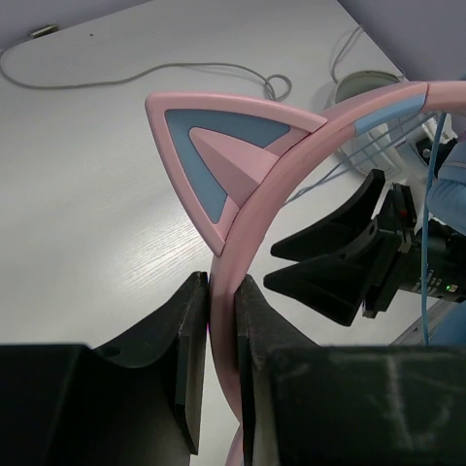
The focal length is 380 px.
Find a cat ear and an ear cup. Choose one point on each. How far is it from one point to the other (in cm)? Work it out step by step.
Cat ear: pixel (219, 141), depth ≈ 10.8 cm
Ear cup: pixel (459, 199), depth ≈ 13.1 cm
Difference in the image plane ≈ 8.4 cm
Depth difference = 13.1 − 10.8 = 2.3 cm
Distance = √(difference in the image plane² + depth difference²) = √(8.4² + 2.3²) = 8.7 cm
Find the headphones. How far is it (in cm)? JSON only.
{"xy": [237, 152], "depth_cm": 10.9}
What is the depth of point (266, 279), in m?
0.328
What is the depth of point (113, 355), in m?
0.071
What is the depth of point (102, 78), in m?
0.594
